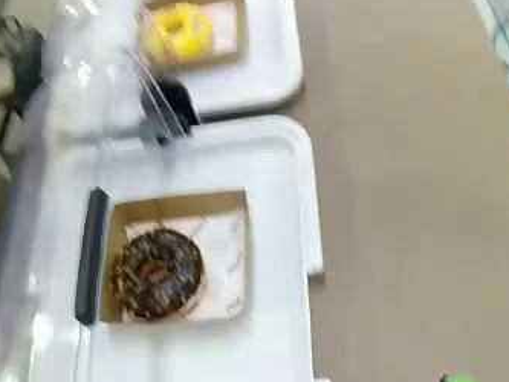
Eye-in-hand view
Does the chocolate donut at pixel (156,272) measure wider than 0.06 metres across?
yes
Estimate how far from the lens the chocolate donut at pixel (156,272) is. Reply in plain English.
I'd say 0.521 metres.
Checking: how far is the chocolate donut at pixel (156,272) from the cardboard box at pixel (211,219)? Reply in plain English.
Approximately 0.082 metres.
